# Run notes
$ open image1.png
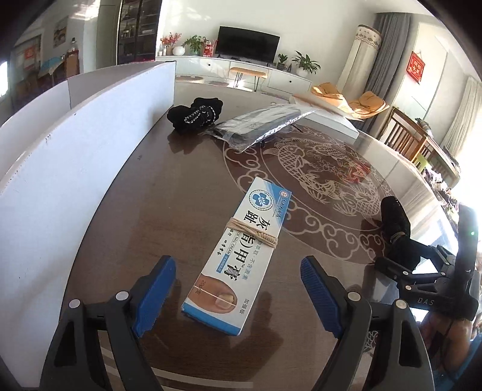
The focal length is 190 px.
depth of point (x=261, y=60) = 208.6 centimetres
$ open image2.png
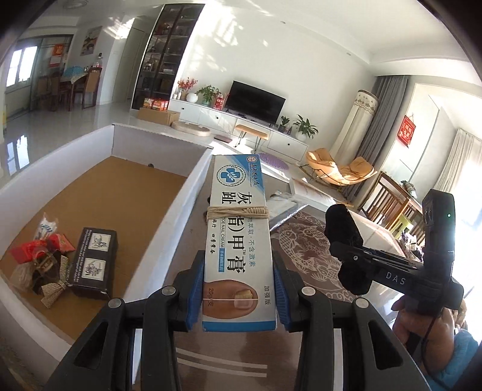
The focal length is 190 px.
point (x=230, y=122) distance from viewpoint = 271.0 centimetres
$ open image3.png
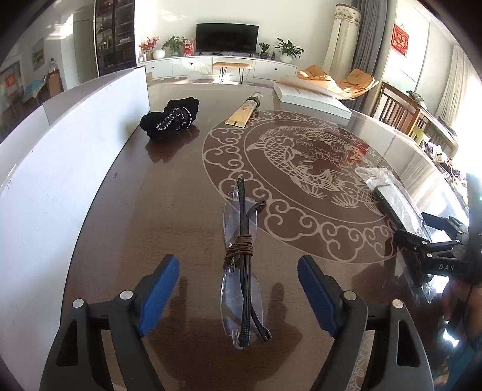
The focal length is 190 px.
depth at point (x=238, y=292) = 12.6 centimetres
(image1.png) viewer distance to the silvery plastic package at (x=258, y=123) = 25.2 centimetres
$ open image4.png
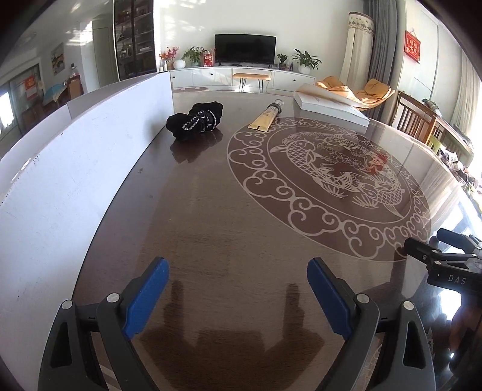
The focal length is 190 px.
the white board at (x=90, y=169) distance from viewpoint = 13.2 centimetres
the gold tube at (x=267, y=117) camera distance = 30.5 centimetres
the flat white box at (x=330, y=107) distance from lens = 37.6 centimetres
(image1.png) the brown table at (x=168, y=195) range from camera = 18.3 centimetres
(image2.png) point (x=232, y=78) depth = 251.4 centimetres
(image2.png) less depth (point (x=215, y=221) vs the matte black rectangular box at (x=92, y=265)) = point (x=215, y=221)
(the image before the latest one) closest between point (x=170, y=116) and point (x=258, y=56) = point (x=170, y=116)
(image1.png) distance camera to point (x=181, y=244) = 15.3 centimetres
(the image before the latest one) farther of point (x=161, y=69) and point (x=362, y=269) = point (x=161, y=69)
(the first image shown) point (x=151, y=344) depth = 9.6 centimetres
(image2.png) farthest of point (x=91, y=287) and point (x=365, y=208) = point (x=365, y=208)
